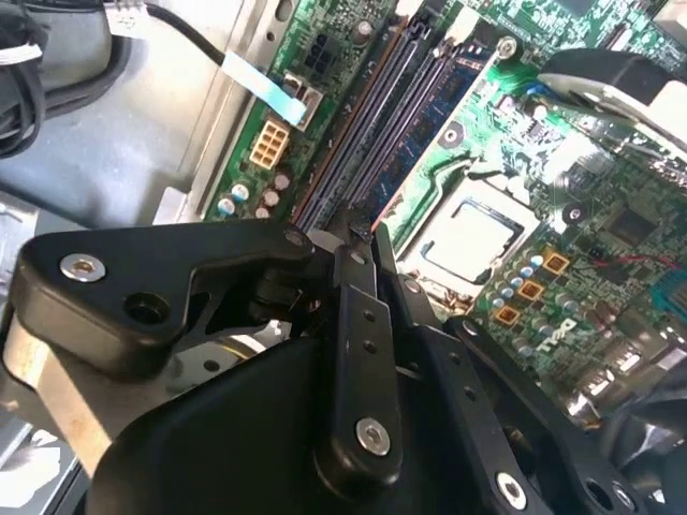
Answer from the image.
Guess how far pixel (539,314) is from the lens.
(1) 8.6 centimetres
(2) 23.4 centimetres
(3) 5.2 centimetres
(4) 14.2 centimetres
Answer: 2
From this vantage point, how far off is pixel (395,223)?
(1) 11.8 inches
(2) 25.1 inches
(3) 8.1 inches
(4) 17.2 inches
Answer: 3
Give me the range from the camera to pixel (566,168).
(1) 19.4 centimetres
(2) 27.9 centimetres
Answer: 1
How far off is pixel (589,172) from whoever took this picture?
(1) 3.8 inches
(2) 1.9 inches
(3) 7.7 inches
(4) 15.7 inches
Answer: 3
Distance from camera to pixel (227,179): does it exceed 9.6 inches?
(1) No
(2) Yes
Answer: 1
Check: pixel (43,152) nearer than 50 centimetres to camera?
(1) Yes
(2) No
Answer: 1
